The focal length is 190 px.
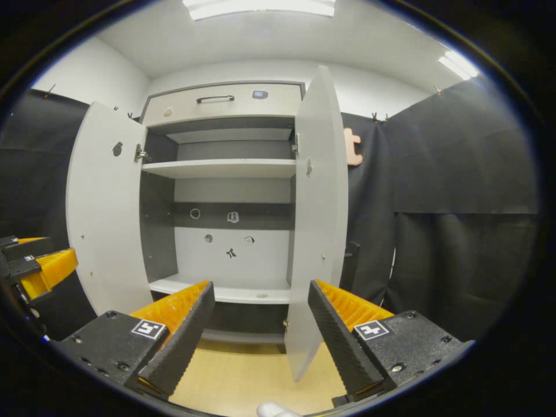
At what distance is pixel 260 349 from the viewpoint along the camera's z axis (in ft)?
1.891

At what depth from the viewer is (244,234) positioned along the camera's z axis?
790 mm

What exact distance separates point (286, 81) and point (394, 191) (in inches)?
39.07

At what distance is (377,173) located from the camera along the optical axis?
1.066 meters

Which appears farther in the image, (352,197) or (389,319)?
(352,197)

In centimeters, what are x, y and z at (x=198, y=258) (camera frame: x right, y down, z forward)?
(-35.7, 26.0, 76.3)

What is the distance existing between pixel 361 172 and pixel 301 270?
916 millimetres

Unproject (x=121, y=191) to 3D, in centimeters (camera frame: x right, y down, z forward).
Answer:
(-40.6, -5.3, 35.5)

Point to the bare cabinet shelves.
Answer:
(219,168)

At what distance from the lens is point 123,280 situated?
0.333 m

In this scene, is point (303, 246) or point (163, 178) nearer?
point (303, 246)

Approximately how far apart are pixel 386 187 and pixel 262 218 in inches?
33.05

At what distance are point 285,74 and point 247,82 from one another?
1.006 metres

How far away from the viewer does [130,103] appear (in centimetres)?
94.3

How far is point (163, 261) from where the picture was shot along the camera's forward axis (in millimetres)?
618

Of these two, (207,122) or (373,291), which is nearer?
(207,122)

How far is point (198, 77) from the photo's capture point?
3.487ft

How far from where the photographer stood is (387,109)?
1129mm
